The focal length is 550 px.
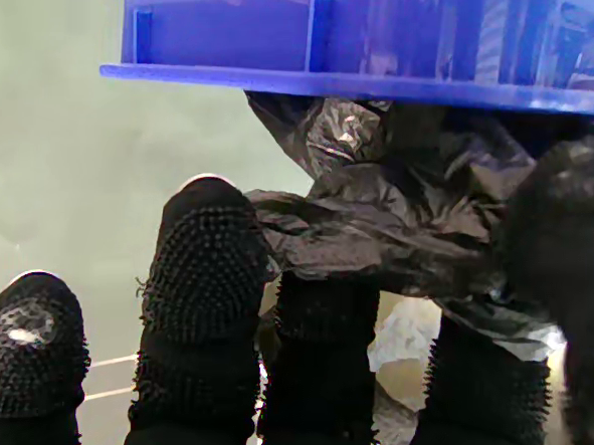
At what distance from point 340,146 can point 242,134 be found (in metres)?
0.606

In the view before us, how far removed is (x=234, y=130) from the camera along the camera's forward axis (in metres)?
0.703

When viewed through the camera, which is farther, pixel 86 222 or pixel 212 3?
pixel 86 222

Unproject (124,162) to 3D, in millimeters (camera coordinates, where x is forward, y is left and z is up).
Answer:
(611, 194, 67)

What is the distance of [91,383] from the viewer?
61.5cm

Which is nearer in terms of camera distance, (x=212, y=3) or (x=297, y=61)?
(x=297, y=61)

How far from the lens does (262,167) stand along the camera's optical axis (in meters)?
0.738

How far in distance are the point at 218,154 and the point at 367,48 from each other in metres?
0.583

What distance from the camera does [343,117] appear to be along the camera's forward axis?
118 mm

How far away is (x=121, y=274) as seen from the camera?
0.628 metres

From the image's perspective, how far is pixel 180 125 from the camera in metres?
0.651

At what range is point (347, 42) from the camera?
0.124 meters

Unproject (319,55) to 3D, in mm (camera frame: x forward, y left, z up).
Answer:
(124, -5, 37)

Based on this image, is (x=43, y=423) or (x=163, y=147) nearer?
(x=43, y=423)

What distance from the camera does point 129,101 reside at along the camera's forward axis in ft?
1.986

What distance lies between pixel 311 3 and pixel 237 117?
58.0 cm

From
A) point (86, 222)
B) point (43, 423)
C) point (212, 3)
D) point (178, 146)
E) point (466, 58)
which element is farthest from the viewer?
point (178, 146)

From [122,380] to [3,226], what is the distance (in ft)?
0.741

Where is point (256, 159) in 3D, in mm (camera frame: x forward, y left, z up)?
(729, 54, 83)

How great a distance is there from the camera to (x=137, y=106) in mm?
612

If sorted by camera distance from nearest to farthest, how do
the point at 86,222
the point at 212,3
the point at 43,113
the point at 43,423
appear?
1. the point at 43,423
2. the point at 212,3
3. the point at 43,113
4. the point at 86,222

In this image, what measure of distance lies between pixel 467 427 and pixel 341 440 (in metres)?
0.025
